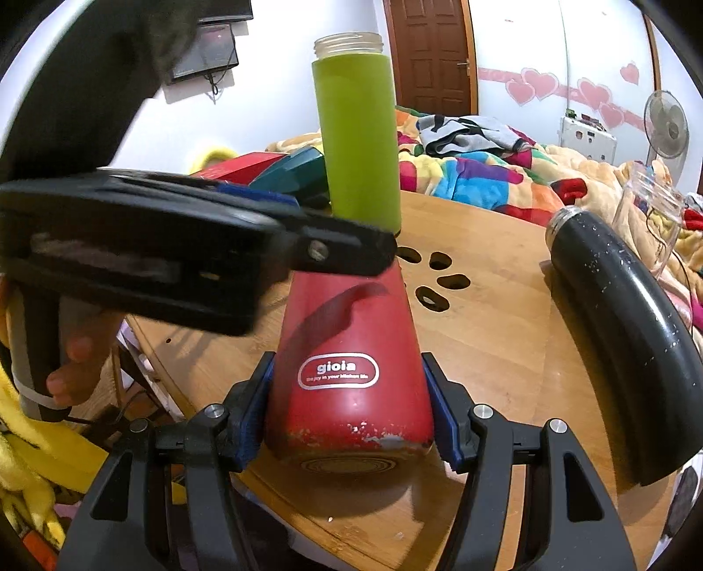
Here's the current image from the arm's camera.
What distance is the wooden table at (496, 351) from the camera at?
~14.3 centimeters
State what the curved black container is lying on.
the wooden table
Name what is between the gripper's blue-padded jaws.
a red container
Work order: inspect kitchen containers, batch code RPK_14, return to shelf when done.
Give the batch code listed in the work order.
RPK_14
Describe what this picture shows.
A gripper works at a wooden table with several bottle-like containers on it, in a room with a colourful blanket, a fan and a brown door in the background.
